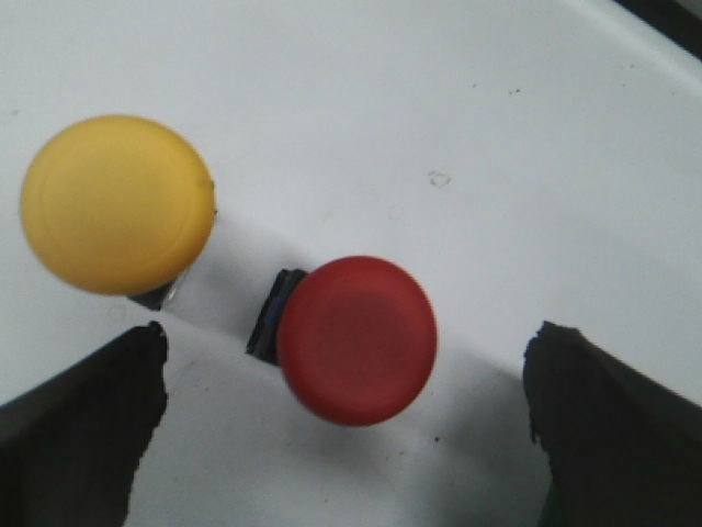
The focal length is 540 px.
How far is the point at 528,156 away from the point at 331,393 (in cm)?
14.9

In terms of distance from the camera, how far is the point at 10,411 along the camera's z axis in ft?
0.230

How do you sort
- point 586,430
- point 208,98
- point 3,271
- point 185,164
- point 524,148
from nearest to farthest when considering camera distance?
point 586,430 < point 185,164 < point 3,271 < point 208,98 < point 524,148

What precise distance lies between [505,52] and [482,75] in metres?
0.016

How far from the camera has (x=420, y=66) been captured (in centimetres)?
22.1

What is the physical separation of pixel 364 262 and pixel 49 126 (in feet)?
0.413

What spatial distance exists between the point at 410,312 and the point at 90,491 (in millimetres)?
75

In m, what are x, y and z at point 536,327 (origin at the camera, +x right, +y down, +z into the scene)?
(0.075, 0.036, 0.219)

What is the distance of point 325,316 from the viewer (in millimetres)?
124

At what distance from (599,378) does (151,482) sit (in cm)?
15.0

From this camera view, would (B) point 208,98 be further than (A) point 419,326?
Yes

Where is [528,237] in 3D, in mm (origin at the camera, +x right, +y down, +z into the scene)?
(73, -1, 223)

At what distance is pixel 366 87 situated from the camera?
0.214 m

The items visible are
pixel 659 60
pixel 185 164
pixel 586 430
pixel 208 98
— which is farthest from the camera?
pixel 659 60

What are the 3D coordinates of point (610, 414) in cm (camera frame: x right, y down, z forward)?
(3.9, 2.6, 8.1)

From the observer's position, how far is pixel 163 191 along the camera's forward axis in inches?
4.60

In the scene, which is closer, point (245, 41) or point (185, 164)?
point (185, 164)

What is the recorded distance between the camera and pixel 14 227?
0.176 m

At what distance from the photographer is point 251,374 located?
0.619ft

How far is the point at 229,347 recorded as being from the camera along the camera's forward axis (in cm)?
18.8

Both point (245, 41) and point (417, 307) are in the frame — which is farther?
point (245, 41)

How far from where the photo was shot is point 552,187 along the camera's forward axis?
22.9cm

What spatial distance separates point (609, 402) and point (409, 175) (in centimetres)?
14.1
